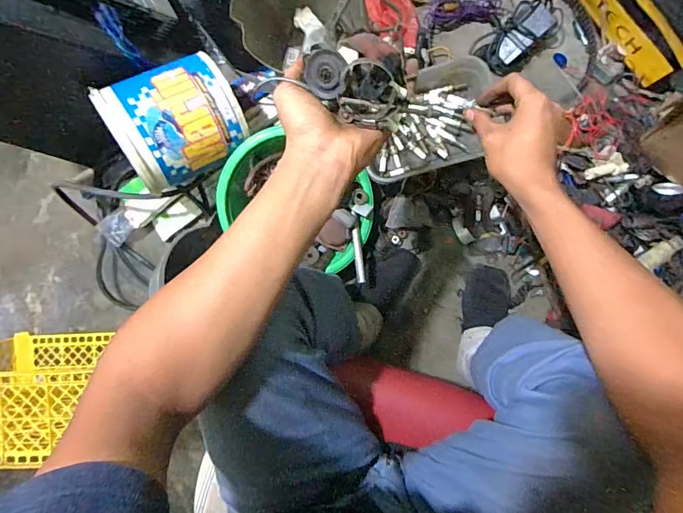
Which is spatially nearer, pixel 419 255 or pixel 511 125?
pixel 511 125

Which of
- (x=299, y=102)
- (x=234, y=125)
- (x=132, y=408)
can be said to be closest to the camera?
(x=132, y=408)

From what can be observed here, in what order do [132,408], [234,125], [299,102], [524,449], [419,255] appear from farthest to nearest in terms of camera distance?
[419,255], [234,125], [524,449], [299,102], [132,408]

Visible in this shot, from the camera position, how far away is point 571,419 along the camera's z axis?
350mm

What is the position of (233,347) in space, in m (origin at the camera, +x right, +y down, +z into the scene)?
(-0.084, 0.071, 0.322)

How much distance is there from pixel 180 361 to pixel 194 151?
45.5 centimetres

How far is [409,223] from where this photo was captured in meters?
0.801

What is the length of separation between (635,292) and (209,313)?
1.086 ft

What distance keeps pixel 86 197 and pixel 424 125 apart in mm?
694

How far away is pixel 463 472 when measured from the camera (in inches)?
18.13

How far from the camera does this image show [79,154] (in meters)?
0.785

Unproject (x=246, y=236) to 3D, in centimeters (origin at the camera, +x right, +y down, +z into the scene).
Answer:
(-7.4, -1.6, 32.5)

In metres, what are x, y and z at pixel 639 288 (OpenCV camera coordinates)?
(0.236, 0.025, 0.311)

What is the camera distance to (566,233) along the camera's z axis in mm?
365

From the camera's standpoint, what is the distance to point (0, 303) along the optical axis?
900 mm

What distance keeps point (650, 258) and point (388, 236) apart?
473 mm

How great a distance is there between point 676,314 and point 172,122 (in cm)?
65.5

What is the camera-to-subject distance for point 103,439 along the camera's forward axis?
27.6 cm

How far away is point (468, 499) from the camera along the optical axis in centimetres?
44.8

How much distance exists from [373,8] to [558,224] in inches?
22.64

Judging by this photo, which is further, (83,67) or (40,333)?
(40,333)

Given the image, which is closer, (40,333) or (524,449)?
(524,449)

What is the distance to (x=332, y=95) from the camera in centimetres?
35.1
